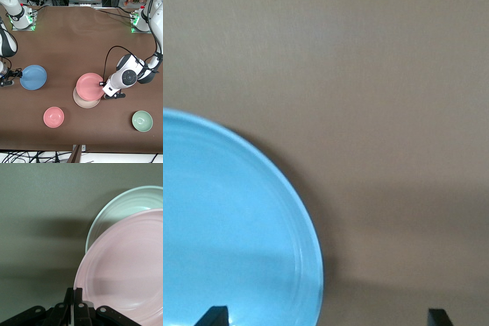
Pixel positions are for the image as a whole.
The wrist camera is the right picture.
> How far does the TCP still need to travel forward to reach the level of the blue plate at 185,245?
about 6.3 cm
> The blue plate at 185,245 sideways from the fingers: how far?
left 10.0 cm
